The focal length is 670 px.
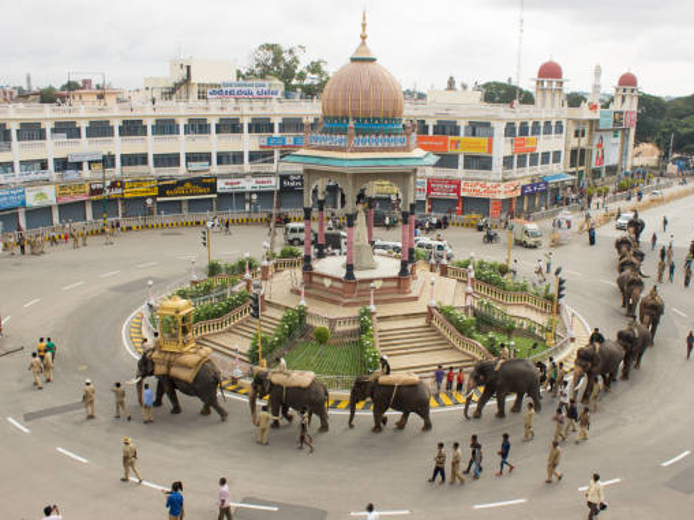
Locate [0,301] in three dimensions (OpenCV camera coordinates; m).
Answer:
(-19.05, 2.29, 37.58)

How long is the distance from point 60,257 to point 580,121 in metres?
58.1

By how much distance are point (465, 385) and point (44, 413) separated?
52.5 ft

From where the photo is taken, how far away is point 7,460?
21411 millimetres

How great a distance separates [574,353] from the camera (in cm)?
3022

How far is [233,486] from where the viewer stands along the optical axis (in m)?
19.9

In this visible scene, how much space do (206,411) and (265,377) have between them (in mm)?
2919

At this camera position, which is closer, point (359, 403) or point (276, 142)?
point (359, 403)

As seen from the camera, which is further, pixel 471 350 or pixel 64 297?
pixel 64 297

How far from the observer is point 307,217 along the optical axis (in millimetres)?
34682

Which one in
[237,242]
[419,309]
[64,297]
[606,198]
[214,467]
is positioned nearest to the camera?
[214,467]

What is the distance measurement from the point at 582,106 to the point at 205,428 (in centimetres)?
6704

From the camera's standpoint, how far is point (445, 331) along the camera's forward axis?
30498mm

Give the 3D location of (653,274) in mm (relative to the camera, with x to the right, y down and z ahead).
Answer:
(20624, 962, 44874)

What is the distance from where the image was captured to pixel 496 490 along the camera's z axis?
64.1 feet

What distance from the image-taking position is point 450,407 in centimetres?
2518

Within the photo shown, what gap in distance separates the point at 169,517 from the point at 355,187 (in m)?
19.2

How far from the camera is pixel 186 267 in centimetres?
4536

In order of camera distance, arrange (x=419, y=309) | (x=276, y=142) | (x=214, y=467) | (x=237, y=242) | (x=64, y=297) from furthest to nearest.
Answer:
1. (x=276, y=142)
2. (x=237, y=242)
3. (x=64, y=297)
4. (x=419, y=309)
5. (x=214, y=467)

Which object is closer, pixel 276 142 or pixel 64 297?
pixel 64 297

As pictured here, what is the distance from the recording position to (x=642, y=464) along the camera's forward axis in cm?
2087

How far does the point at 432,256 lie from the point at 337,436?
21593mm

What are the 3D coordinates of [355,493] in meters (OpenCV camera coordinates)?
(0.24, 6.78, 19.55)
